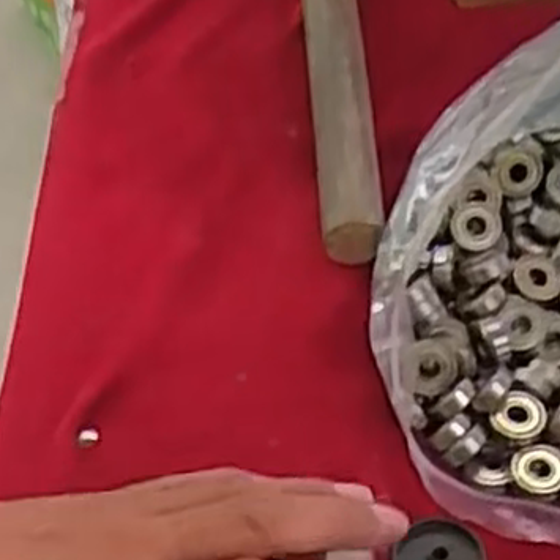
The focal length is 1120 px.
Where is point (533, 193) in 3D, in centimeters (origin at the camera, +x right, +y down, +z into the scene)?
(11.2, -3.8, 49.7)

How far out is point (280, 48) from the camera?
608mm

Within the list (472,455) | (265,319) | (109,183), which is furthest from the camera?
(109,183)

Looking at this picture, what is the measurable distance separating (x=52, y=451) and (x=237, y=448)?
0.07 meters

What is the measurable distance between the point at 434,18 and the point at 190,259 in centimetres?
24.5

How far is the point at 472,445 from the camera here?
0.42m

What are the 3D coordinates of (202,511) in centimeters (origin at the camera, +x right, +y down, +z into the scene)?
(-2.5, 7.4, 35.4)

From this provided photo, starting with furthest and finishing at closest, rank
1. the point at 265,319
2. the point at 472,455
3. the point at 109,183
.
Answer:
the point at 109,183 > the point at 265,319 > the point at 472,455

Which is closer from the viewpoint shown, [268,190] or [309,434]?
[309,434]

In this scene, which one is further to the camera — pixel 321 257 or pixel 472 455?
pixel 321 257

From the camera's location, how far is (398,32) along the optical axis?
665mm

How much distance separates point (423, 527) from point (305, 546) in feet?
0.23

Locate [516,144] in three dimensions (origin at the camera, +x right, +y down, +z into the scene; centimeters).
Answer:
(10.2, -5.8, 48.8)

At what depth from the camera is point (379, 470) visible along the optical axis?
0.42 metres

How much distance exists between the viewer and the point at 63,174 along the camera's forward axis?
0.54m

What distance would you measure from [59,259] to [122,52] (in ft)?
0.50

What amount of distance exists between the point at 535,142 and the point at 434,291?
0.09 m

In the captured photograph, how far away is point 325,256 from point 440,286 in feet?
0.21

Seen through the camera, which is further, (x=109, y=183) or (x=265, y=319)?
(x=109, y=183)

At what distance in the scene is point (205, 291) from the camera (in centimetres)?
49.3

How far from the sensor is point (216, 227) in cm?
52.3

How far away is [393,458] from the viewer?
42.2 centimetres

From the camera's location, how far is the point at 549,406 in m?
0.44
